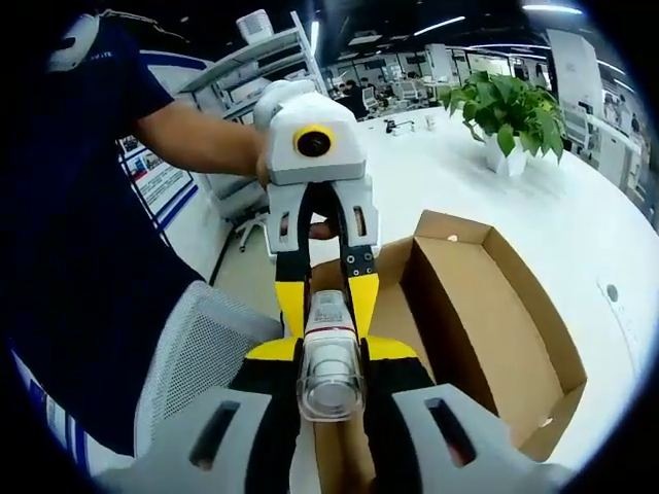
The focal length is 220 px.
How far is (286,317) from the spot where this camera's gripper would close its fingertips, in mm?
41

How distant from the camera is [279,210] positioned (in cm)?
16.6

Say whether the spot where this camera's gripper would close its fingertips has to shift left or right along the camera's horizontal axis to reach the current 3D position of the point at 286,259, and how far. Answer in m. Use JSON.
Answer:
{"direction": "left", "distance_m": 0.042}

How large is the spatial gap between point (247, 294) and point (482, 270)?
160.9 centimetres

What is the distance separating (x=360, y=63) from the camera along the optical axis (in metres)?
4.412

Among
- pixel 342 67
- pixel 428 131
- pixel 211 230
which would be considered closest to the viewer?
pixel 428 131

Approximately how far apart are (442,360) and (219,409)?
0.260m

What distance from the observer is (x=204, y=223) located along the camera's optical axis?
1875 mm

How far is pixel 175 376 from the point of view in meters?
0.183

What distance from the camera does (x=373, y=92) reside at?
4.622 metres

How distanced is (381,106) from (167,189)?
517.2 centimetres

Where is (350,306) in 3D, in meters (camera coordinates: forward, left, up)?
(0.141, -0.014, -0.042)

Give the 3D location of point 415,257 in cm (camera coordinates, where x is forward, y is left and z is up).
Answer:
(28.0, -11.6, -2.0)

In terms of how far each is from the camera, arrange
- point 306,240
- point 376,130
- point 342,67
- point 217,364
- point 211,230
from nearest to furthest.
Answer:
point 306,240 → point 217,364 → point 376,130 → point 211,230 → point 342,67

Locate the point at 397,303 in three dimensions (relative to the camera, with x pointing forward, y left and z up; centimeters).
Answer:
(30.8, -10.2, -9.0)

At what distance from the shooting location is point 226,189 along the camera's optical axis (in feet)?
6.591

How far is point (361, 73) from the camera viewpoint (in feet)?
15.083

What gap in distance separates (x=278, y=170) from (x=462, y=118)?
1.304 meters

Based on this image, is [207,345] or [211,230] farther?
[211,230]

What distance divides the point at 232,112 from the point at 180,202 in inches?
40.13

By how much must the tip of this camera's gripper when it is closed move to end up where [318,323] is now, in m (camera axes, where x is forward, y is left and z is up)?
(-0.012, 0.018, 0.010)

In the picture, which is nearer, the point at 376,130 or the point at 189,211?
the point at 376,130

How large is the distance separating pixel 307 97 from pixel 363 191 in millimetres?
88

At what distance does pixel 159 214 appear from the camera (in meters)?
1.315

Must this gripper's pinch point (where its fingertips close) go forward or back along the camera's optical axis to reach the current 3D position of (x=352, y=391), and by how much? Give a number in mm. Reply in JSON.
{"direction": "back", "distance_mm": 60}

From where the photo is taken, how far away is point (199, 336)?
23.8 centimetres

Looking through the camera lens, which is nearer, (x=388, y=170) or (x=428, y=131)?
(x=388, y=170)
